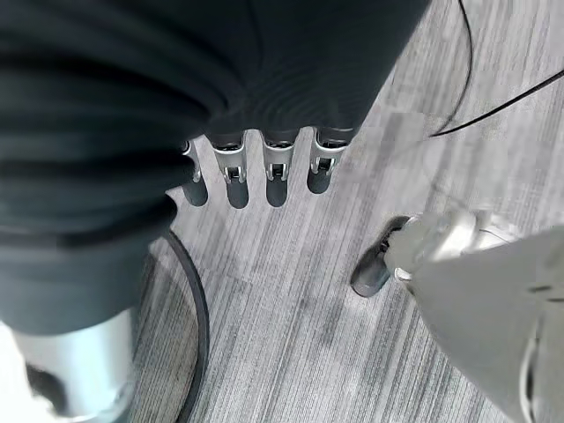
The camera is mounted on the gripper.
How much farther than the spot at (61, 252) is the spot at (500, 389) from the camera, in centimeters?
10.0 centimeters behind.

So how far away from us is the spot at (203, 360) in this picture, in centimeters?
About 61.0 centimeters.

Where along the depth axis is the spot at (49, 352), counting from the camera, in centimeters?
Estimated at 7.8 centimeters.

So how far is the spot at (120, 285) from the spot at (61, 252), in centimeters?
Somewhere around 1.8 centimeters.

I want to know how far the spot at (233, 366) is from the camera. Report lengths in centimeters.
About 61.5 centimeters.

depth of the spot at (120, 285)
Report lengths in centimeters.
7.2 centimeters.

